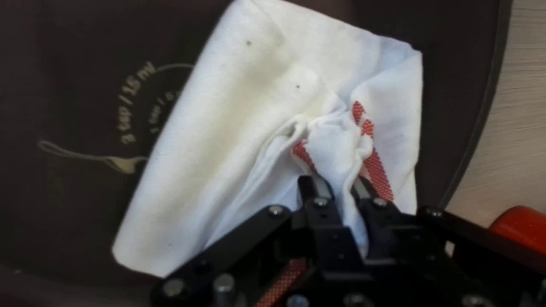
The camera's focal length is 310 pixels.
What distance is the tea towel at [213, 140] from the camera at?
roughly 16.1 centimetres

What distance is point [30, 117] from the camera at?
roughly 13.8 centimetres

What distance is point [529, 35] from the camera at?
roughly 24.5 centimetres

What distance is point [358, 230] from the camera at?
roughly 13.0 centimetres

